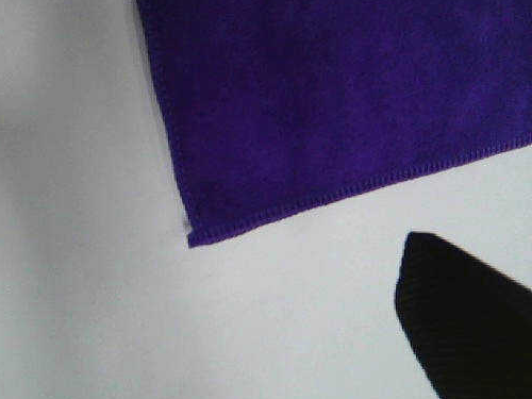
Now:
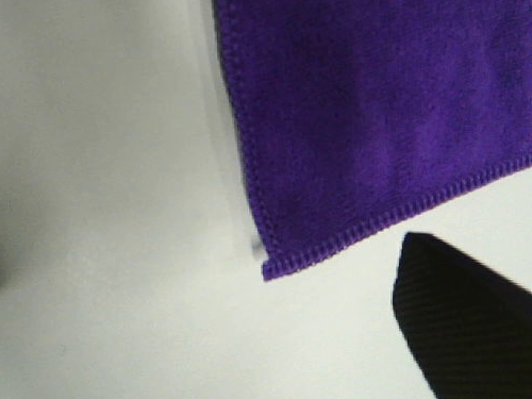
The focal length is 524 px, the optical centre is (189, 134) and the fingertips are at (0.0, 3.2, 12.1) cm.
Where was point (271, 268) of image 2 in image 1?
[194, 238]
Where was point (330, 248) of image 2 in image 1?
[241, 227]
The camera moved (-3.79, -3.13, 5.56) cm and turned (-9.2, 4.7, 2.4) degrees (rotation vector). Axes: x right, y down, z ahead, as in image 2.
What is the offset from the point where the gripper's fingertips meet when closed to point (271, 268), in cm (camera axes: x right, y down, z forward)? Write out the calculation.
Same point in image 1: (194, 238)
Lens distortion: small
Corrected for the turn = (194, 238) rotated by (9.2, -4.7, -2.4) degrees = (154, 153)
Parallax in x = 154 - 271 = -117 px
Pixels from centre = 154 - 189 = -35 px
Depth = (focal length × move right - pixels from centre × move ahead) / parallax = (524 × (-3.79) - (-35) × 5.56) / (-117) = (-1985.96 - (-194.6)) / (-117) = -1791.36 / (-117) = 15.3 cm
Right of the camera = (x - centre x) × depth / focal length = (271 - 189) × 15.3 / 524 = 2.4 cm
Down from the camera = (y - centre y) × depth / focal length = (268 - 134) × 15.3 / 524 = 3.9 cm
Offset = (right, down, depth) - fingertips = (2.4, 3.9, 15.3) - (0.0, 3.2, 12.1) = (2.4, 0.7, 3.2) cm
Would closing now pinch that exact spot? no
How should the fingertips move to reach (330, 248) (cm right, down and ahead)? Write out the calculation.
Same point in image 1: (241, 227)
Lens distortion: small
Corrected for the turn = (241, 227) rotated by (9.2, -4.7, -2.4) degrees = (199, 140)
Parallax in x = 199 - 330 = -131 px
Pixels from centre = 199 - 189 = 10 px
Depth = (focal length × move right - pixels from centre × move ahead) / parallax = (524 × (-3.79) - 10 × 5.56) / (-131) = (-1985.96 - 55.6) / (-131) = -2041.56 / (-131) = 15.6 cm
Right of the camera = (x - centre x) × depth / focal length = (330 - 189) × 15.6 / 524 = 4.2 cm
Down from the camera = (y - centre y) × depth / focal length = (248 - 134) × 15.6 / 524 = 3.4 cm
Offset = (right, down, depth) - fingertips = (4.2, 3.4, 15.6) - (0.0, 3.2, 12.1) = (4.2, 0.2, 3.5) cm
Would closing now pinch that exact spot? no
